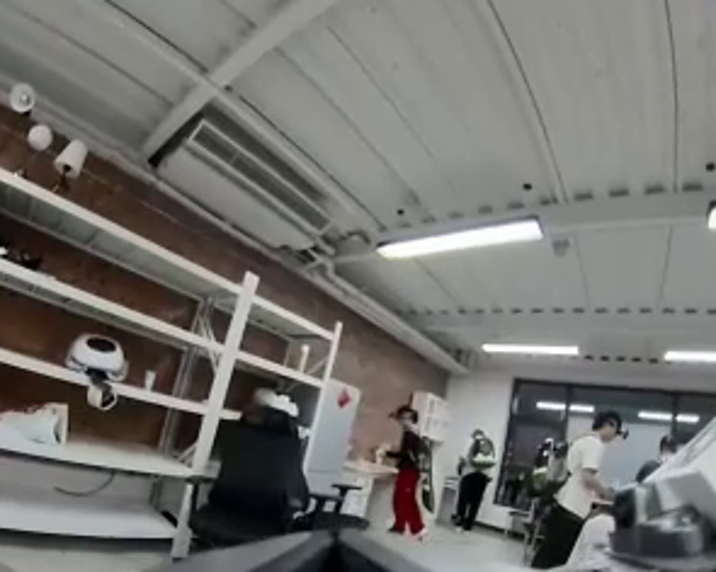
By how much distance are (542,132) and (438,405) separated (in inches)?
174.07

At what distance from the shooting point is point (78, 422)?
75.97 inches

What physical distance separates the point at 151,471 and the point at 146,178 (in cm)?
207.8

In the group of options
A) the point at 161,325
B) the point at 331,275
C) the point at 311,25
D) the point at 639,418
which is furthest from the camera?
the point at 639,418

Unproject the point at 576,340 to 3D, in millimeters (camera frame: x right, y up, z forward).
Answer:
(2935, -639, 4541)

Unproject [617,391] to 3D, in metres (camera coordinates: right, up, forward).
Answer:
(4.151, -1.500, 5.038)

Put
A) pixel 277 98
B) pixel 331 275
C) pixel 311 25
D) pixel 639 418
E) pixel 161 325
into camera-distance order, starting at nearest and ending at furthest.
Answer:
1. pixel 311 25
2. pixel 161 325
3. pixel 277 98
4. pixel 331 275
5. pixel 639 418

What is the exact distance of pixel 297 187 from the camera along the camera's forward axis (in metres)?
2.685

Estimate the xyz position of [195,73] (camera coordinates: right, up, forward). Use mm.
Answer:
(-820, 1153, 1749)

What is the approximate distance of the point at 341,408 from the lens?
3.213 m

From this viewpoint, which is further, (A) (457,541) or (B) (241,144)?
(A) (457,541)

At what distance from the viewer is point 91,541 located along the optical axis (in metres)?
1.498

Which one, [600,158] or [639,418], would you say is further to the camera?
[639,418]

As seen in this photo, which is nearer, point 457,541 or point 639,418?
point 457,541

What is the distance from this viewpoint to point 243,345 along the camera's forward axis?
3.085m

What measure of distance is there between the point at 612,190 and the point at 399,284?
2569 millimetres

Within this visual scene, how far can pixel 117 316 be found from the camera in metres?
1.847

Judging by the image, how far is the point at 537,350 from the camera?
14.253 feet

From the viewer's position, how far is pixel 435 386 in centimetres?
594.9

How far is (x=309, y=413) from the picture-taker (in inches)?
113.85

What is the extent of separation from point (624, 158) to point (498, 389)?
4640mm

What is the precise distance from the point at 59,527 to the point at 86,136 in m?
2.497

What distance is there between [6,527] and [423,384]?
5370 mm
